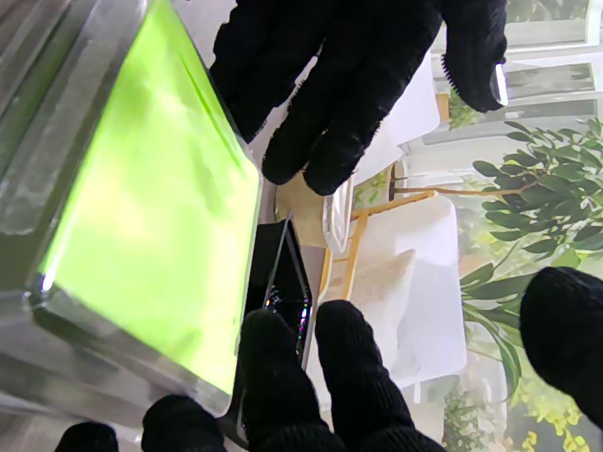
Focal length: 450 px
how far is it pixel <378, 205> to pixel <46, 145>
(Unit: metres) Round it.
Answer:
0.60
I'd like the distance from the camera to pixel <581, 133>. (Unit: metres) Round it.
Answer:
0.69
How far off is pixel <266, 410> from whoever took this picture (metres)? Round it.
Answer:
0.10
Next: pixel <378, 205> or pixel <577, 371>, which is closer to the camera?
Answer:
pixel <577, 371>
Which object, pixel <46, 145> or pixel <524, 237>, has more distance to the camera?
Answer:
pixel <524, 237>
For the log: distance between pixel <577, 371> and pixel <524, 237> (metres)? Round it.
Answer:
0.61
Distance between pixel <473, 178> and pixel <266, 410> please
(Unit: metres) Round it.
Answer:
0.66
How far away from the viewer does pixel <473, 178> sit (metres)? Round it.
Answer:
0.69
